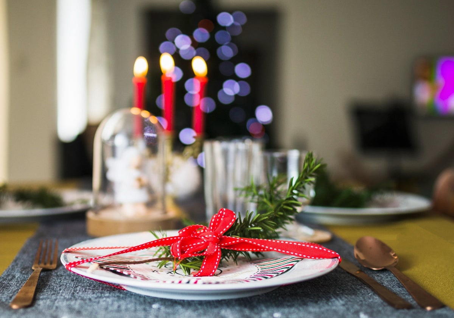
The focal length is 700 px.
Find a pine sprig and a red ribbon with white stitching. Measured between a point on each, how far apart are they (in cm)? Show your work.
Pine sprig: pixel (266, 212), depth: about 74.6 cm
Red ribbon with white stitching: pixel (215, 242), depth: about 65.5 cm
Difference in the image plane: about 5.8 cm
Depth difference = 74.6 - 65.5 = 9.1 cm
Straight-line distance = sqrt(difference in the image plane^2 + depth difference^2) = sqrt(5.8^2 + 9.1^2) = 10.8 cm
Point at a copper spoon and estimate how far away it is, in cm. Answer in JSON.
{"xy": [388, 261], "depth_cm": 72.1}
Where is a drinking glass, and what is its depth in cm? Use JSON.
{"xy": [290, 170], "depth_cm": 85.2}
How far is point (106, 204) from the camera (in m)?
0.974
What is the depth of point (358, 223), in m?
0.977
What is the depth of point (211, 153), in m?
0.908
